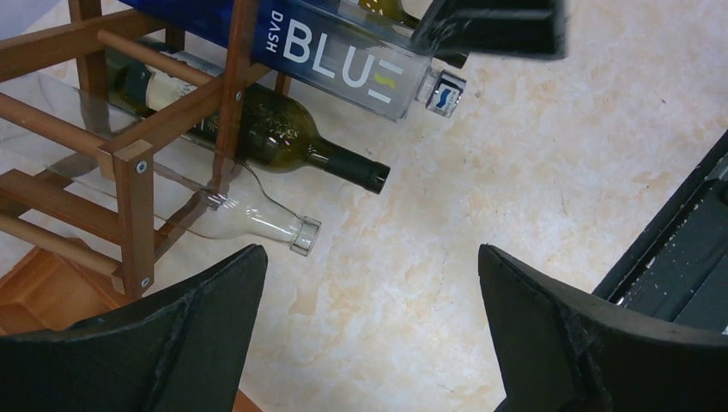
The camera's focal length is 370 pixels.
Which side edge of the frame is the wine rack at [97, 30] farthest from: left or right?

right

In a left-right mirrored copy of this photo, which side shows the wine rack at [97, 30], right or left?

right

